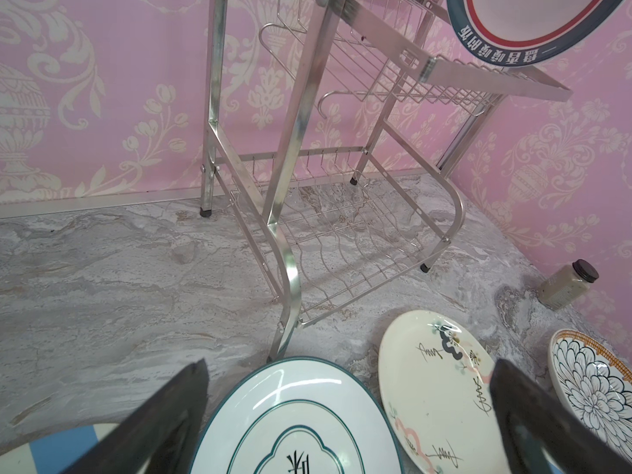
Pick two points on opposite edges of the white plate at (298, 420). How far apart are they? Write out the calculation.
True size ≈ 17.4 cm
Opposite edges: (213, 415), (384, 415)
Size in pixels = 384 - 213 = 171 px
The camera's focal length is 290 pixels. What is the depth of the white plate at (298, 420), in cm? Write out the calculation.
Distance = focal length × true size / size in pixels = 290 × 17.4 / 171 = 29.5 cm
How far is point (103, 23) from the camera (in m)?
0.297
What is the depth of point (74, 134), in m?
0.347
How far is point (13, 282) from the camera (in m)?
0.293
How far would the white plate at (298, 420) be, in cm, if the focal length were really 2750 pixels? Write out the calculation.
Distance = focal length × true size / size in pixels = 2750 × 17.4 / 171 = 279.8 cm
